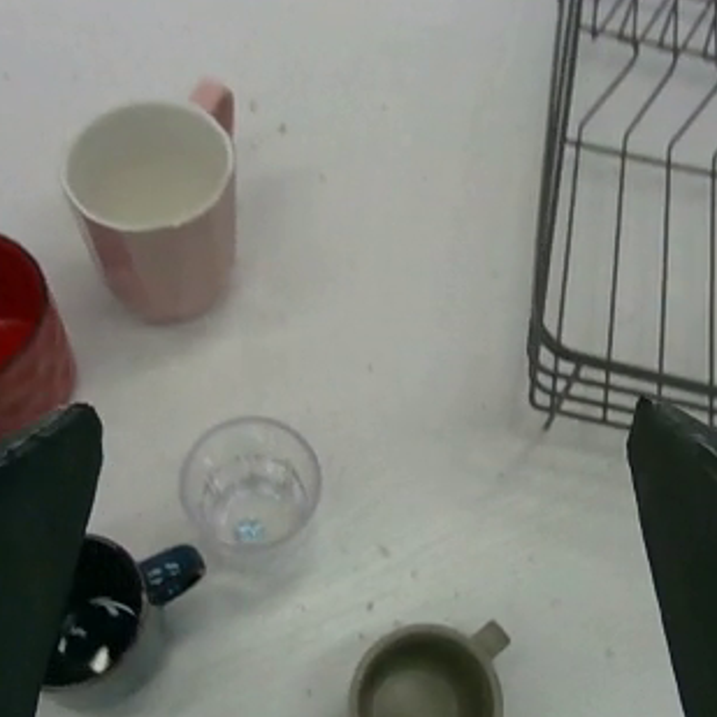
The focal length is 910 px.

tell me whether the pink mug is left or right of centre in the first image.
Left.

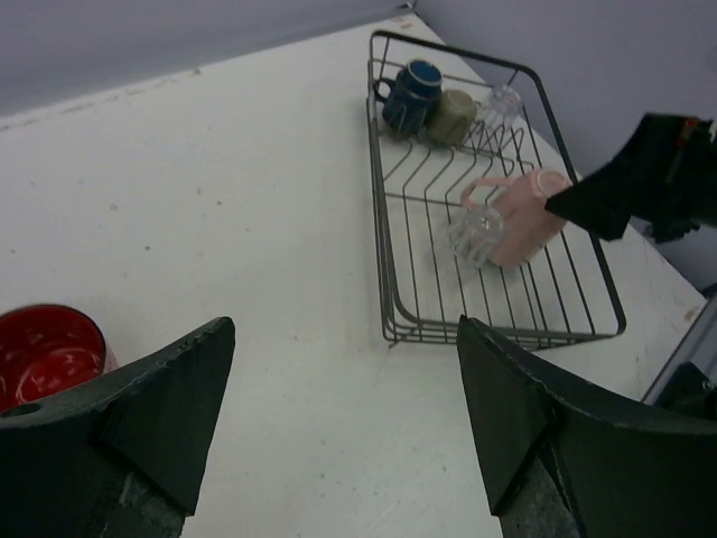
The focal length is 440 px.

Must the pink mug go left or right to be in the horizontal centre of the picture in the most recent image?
Left.

